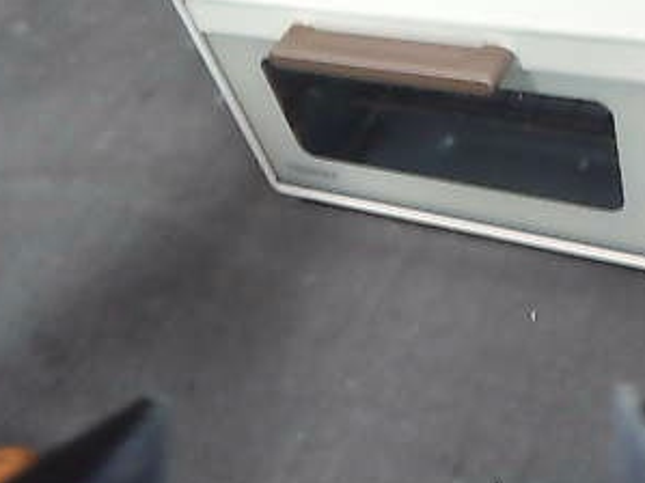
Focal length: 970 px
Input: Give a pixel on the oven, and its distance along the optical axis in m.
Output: column 557, row 42, 0.452 metres
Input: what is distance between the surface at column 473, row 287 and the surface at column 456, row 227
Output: Around 0.041 metres.
